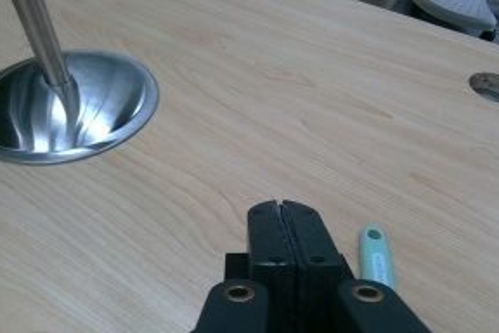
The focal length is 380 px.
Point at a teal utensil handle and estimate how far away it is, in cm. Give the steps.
Location: (376, 264)
Endpoints: (361, 256), (390, 256)
Span in the image = 390 - 361 = 29 px
Physical span ~ 1.6 cm
Distance = focal length * physical span / span in the image = 380 * 1.6 / 29 = 21.0 cm
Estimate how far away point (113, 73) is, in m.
0.319
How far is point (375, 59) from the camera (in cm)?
36.0
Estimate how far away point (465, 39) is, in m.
0.395
